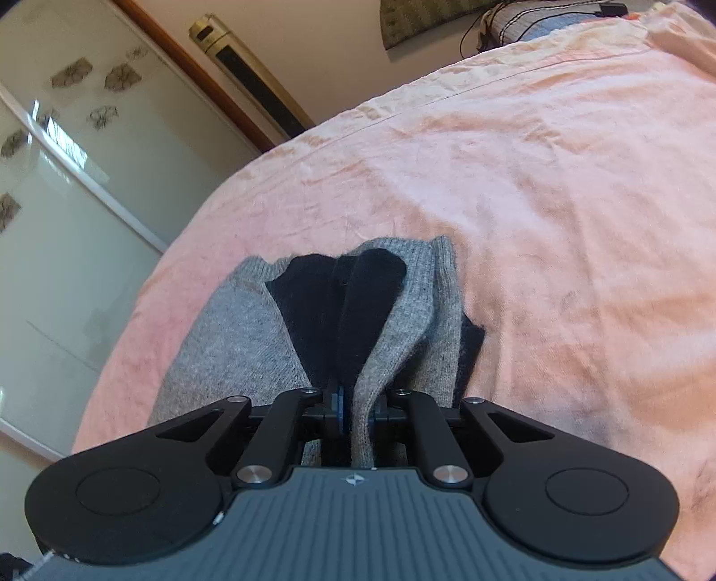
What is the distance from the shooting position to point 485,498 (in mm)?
50

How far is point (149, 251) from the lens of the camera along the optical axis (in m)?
0.90

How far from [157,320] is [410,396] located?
50.2cm

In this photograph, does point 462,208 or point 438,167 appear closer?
point 462,208

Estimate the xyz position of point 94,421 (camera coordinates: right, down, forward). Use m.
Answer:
(-0.477, 0.223, 0.443)

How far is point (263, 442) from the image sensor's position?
0.07 meters

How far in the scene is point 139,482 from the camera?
0.150ft

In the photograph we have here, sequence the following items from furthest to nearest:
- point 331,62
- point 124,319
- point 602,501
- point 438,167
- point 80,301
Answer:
1. point 331,62
2. point 124,319
3. point 80,301
4. point 438,167
5. point 602,501

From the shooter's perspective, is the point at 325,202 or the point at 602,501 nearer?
the point at 602,501

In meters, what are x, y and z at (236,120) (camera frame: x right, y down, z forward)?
(-0.539, -0.819, 1.295)

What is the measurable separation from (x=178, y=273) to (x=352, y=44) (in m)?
1.03

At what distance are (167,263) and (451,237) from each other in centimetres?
63.2

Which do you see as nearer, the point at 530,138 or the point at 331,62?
the point at 530,138

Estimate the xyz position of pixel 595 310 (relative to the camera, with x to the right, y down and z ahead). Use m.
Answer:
(0.106, 0.005, 0.118)

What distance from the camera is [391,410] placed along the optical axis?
0.09 metres

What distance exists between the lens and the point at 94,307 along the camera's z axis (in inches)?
28.35

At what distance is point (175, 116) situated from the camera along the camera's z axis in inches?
41.70

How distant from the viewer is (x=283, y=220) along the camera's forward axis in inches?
15.18

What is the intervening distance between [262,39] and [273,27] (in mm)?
72

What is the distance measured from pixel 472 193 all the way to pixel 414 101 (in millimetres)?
262

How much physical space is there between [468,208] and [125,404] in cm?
48.8

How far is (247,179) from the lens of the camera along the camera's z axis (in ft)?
2.08

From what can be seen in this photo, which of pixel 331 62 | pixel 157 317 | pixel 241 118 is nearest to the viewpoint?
pixel 157 317
